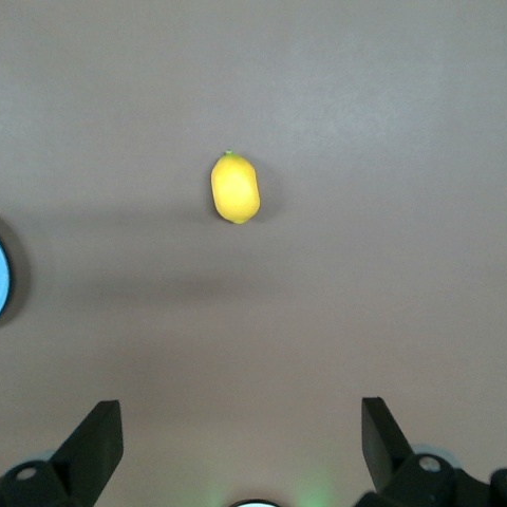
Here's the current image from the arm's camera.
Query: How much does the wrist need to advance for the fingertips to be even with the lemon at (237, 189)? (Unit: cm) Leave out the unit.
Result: 34.9
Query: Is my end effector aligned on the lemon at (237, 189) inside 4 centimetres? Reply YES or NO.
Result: NO
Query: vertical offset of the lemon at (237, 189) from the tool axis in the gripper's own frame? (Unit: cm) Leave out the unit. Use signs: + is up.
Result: 10.0
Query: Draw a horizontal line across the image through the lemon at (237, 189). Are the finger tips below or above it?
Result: below
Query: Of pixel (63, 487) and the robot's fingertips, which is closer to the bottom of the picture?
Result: pixel (63, 487)
